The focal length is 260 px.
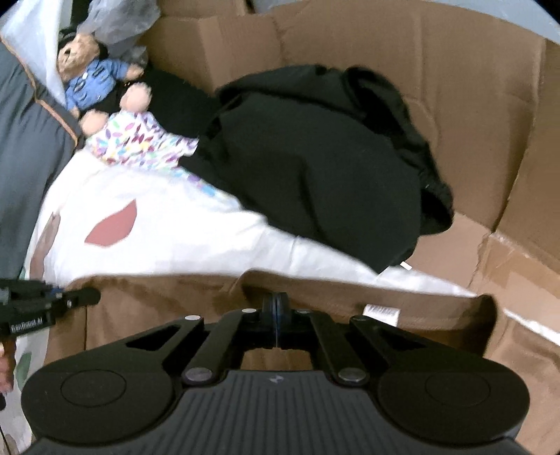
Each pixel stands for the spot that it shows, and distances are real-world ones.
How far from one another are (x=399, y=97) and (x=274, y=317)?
222 millimetres

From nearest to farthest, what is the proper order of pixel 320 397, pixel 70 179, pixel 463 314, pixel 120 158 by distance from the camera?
pixel 320 397 < pixel 463 314 < pixel 70 179 < pixel 120 158

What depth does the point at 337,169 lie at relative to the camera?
207mm

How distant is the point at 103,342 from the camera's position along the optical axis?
0.645ft

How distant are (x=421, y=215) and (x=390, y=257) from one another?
0.070 m

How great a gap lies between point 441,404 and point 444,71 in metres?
0.254

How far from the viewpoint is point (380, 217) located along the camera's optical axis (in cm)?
20.8

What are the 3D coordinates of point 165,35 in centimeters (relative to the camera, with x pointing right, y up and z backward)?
(-19.9, 35.6, -32.3)

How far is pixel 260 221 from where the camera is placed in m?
0.269

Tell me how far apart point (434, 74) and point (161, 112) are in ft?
1.445

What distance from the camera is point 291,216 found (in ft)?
0.784

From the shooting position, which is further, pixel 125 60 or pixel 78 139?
pixel 125 60

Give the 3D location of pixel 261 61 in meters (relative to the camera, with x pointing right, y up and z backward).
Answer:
(-0.024, 0.246, -0.302)

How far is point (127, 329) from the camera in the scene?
202 millimetres

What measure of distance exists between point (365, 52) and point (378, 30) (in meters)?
0.031

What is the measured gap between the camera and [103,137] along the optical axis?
0.355 metres

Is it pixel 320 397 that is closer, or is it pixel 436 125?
pixel 320 397

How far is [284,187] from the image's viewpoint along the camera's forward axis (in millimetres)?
229

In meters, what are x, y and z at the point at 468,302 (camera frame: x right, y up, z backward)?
(0.142, -0.048, -0.153)

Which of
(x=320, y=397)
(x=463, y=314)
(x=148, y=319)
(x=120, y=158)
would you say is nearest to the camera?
(x=320, y=397)

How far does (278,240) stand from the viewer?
24.8 centimetres

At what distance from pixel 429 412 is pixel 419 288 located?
170mm

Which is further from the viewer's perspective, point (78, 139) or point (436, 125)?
point (78, 139)
